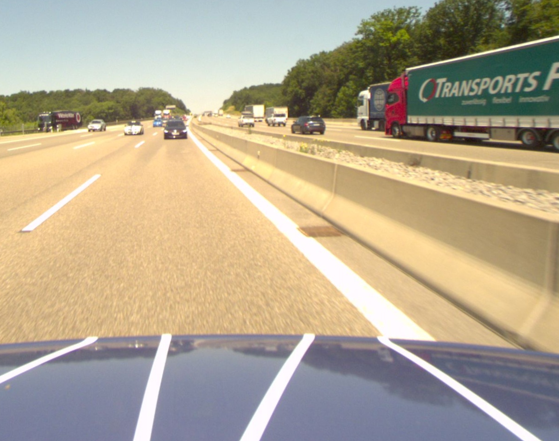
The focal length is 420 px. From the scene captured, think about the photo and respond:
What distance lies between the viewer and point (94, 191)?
9217mm

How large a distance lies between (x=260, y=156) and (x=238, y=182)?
100 centimetres

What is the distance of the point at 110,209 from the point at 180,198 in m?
1.60

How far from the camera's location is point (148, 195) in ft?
29.3

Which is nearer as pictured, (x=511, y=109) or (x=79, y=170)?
(x=79, y=170)

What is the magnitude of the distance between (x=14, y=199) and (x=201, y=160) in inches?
341

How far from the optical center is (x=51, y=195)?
28.5 ft

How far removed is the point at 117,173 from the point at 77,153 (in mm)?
8541

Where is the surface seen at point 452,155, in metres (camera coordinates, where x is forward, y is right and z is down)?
(17.72, 6.02, -2.55)

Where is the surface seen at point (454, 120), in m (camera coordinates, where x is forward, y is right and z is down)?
(22.19, 7.81, -4.90)

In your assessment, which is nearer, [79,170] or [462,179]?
[462,179]

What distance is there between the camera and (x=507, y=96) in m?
19.0

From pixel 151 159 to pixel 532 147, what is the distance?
657 inches

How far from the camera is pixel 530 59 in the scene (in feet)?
57.8

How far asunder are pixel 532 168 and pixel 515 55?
6615mm

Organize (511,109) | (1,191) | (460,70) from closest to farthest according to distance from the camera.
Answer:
(1,191), (511,109), (460,70)

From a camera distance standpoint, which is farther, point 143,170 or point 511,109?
point 511,109

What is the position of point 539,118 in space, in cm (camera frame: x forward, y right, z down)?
(1769, 887, -386)

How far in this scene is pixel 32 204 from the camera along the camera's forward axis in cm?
775

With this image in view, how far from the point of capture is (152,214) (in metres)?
7.25

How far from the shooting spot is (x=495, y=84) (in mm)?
19367

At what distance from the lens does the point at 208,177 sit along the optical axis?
11.8 metres

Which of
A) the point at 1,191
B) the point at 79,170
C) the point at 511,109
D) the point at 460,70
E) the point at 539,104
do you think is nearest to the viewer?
the point at 1,191
